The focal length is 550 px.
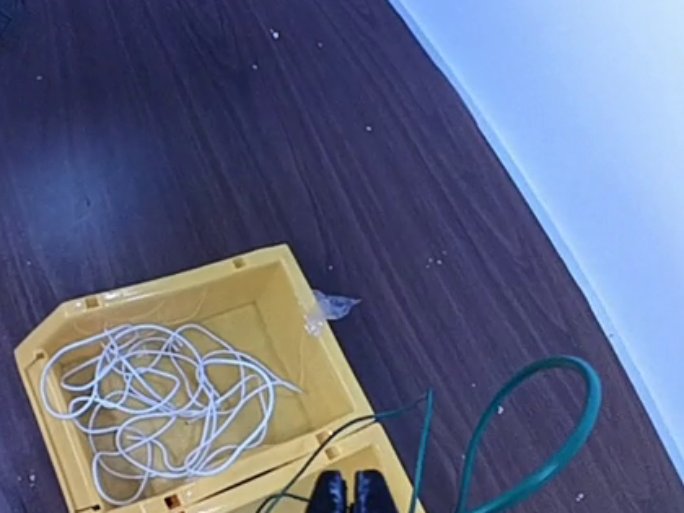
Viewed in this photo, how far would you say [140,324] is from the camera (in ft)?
1.02

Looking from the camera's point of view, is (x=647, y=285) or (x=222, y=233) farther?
(x=647, y=285)

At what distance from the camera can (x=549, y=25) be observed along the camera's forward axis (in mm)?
488

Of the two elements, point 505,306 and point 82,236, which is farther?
point 505,306

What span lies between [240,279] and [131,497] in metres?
0.15

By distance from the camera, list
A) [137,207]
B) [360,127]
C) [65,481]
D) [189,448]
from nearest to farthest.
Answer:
[65,481] → [189,448] → [137,207] → [360,127]

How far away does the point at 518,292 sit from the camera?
49.0cm

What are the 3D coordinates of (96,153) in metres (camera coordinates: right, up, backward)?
(-0.192, 0.077, -0.399)

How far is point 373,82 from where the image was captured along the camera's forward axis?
0.54 meters

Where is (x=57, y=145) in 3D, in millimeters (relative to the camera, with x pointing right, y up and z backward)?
(-224, 83, -389)

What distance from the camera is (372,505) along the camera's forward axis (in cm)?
8.1

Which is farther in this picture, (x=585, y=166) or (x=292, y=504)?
(x=585, y=166)

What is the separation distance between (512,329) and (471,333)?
0.144 feet

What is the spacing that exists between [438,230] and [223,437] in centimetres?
25.9

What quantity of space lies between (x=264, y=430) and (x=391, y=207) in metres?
0.23

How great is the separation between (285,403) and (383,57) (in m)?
0.38

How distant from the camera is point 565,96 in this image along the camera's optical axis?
0.50 m

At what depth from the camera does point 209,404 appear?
1.138 feet

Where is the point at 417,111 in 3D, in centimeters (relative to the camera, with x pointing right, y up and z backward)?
(7.8, 14.7, -54.8)

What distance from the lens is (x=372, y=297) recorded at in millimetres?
434

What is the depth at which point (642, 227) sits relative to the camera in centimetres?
47.3

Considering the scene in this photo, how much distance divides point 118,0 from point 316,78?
0.22 meters

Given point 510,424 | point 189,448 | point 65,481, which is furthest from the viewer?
point 510,424
